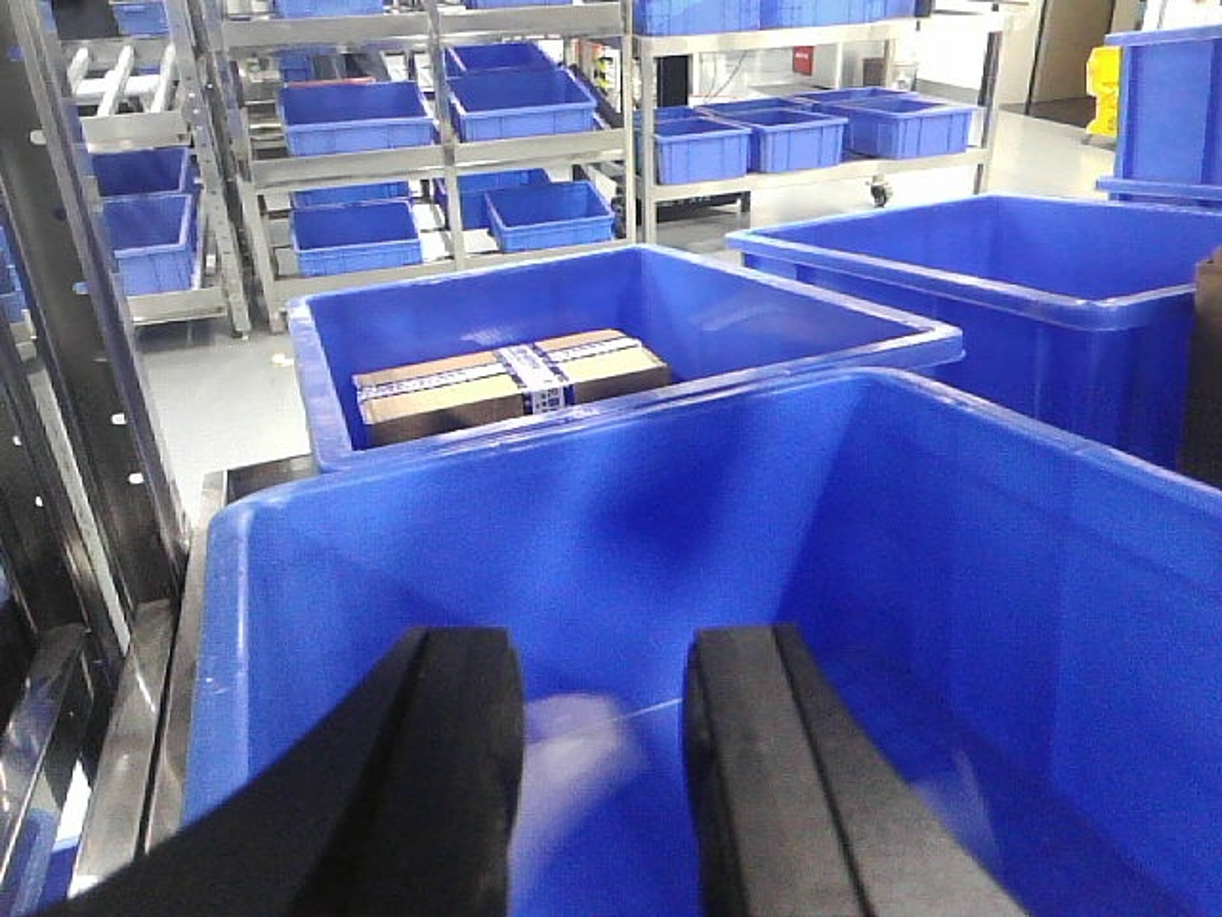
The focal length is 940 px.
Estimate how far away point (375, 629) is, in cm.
41.2
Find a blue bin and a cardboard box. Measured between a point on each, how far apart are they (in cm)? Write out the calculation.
Blue bin: at (1104, 367), depth ~ 53.3 cm
Cardboard box: at (455, 392), depth ~ 74.2 cm
Gap across the image ~ 39.4 cm
Depth gap = 74.2 - 53.3 = 20.9 cm
Total distance = sqrt(gap across the image**2 + depth gap**2) = sqrt(39.4**2 + 20.9**2) = 44.6 cm
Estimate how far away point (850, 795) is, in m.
0.079
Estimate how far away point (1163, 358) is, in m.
0.539
